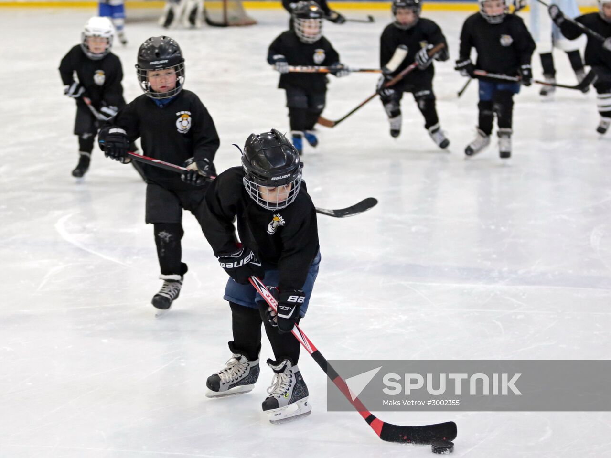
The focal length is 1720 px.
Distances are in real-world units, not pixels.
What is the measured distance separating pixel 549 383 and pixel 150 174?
1762 mm

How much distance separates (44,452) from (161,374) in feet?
2.87

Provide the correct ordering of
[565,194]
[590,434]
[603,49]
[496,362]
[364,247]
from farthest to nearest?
[603,49], [565,194], [364,247], [496,362], [590,434]

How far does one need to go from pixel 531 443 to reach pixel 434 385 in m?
0.69

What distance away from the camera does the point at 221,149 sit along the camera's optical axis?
10.5 meters

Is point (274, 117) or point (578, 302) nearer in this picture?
point (578, 302)

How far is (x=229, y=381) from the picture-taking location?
4.83 metres

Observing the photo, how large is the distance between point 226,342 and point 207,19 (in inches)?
641

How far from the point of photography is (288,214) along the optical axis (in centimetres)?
441

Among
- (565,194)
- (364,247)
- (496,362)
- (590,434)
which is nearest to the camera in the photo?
(590,434)

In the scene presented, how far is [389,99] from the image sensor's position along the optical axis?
10.4m

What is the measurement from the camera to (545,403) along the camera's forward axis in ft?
15.6

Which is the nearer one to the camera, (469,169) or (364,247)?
(364,247)

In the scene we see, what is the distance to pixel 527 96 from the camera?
13.5 meters

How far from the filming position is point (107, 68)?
867cm

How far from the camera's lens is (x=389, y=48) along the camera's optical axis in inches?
405

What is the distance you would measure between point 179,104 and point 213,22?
1577cm

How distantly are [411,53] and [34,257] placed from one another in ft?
12.2

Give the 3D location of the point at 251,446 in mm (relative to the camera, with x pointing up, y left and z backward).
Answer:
(-550, 137, -4347)

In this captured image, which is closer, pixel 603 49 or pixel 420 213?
pixel 420 213

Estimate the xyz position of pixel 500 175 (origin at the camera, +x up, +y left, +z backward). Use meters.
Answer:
(0.29, -1.07, -9.47)

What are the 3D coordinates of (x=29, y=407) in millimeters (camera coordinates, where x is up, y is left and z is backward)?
(-491, 760, -4733)

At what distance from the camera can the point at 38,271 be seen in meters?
6.81
